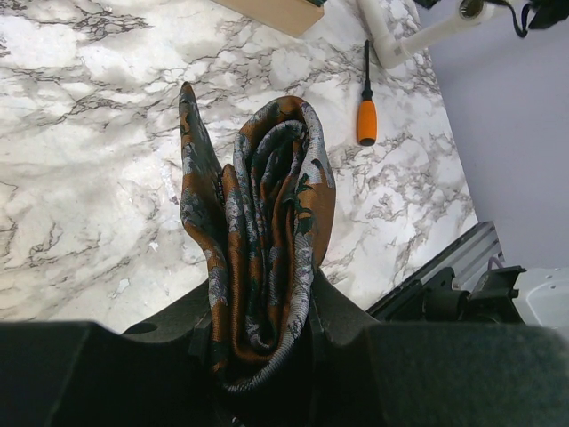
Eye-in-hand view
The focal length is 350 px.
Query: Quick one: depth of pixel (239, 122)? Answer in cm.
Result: about 38.1cm
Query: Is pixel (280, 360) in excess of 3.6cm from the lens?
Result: yes
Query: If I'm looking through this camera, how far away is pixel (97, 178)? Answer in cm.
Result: about 28.7cm
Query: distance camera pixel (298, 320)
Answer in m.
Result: about 0.090m
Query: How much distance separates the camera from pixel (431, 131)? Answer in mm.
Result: about 642mm
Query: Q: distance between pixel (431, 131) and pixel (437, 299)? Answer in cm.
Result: about 31.2cm
